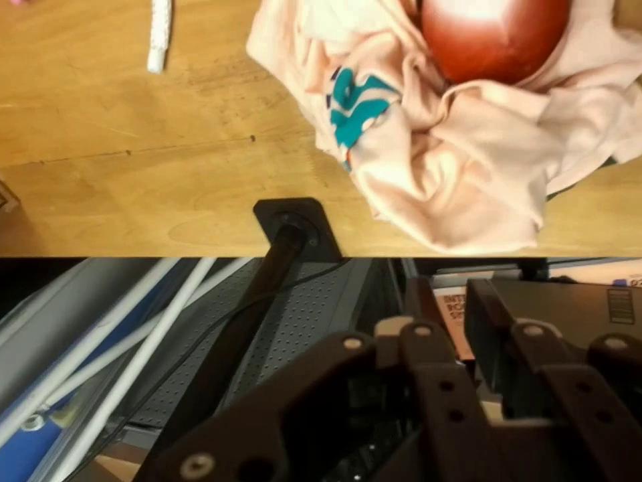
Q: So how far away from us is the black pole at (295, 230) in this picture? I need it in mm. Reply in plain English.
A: From the lens, the black pole at (295, 230) is about 492 mm away.
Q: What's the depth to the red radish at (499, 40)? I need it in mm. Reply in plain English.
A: The red radish at (499, 40) has a depth from the camera of 256 mm.
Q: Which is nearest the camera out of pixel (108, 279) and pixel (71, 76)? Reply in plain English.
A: Comparing pixel (108, 279) with pixel (71, 76), the nearer to the camera is pixel (71, 76).
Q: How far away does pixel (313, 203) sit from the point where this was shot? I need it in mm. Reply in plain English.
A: The range from the camera to pixel (313, 203) is 474 mm.
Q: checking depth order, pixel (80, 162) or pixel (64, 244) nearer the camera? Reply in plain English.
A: Looking at pixel (80, 162) and pixel (64, 244), what sits nearer the lens is pixel (80, 162).
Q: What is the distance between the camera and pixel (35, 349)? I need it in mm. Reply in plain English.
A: The z-distance from the camera to pixel (35, 349) is 1307 mm.
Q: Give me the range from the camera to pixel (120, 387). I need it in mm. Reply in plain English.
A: Looking through the camera, pixel (120, 387) is about 1150 mm away.
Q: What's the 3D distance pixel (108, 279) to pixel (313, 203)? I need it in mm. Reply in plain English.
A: The straight-line distance between pixel (108, 279) and pixel (313, 203) is 1134 mm.
